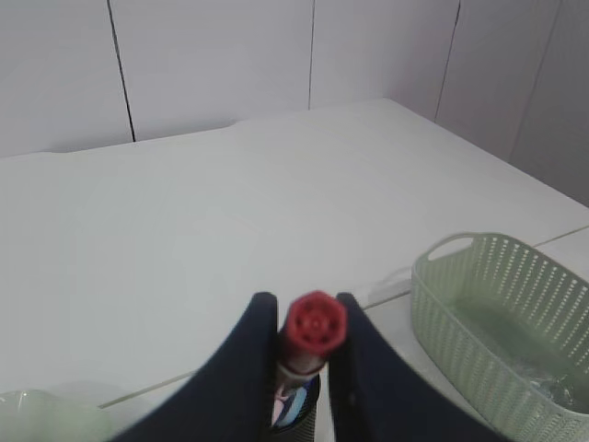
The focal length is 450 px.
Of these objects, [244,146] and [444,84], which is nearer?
[244,146]

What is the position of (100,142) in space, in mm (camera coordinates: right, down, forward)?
(-384, -126, 902)

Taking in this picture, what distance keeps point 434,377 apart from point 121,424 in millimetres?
310

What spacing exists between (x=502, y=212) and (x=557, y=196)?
0.390 feet

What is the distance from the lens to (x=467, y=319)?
1.755ft

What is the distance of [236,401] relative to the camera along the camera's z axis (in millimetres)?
71

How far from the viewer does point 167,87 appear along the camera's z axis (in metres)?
0.900

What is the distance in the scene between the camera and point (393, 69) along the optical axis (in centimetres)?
112.3

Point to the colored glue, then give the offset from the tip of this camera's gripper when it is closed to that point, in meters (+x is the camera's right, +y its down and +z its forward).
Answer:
[313, 324], offset (0.001, -0.008, -0.028)

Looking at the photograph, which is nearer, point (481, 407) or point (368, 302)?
point (481, 407)

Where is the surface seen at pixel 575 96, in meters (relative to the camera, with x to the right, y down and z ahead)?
(0.770, -0.301, 1.253)

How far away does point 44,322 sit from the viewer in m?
0.519

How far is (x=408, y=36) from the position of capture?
3.569ft

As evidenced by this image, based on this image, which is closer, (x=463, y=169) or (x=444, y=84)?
(x=463, y=169)

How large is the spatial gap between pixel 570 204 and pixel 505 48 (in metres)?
0.660

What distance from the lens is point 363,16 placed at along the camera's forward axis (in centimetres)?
100.5

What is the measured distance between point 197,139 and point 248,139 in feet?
0.342

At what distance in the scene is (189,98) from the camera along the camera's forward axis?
93.2cm
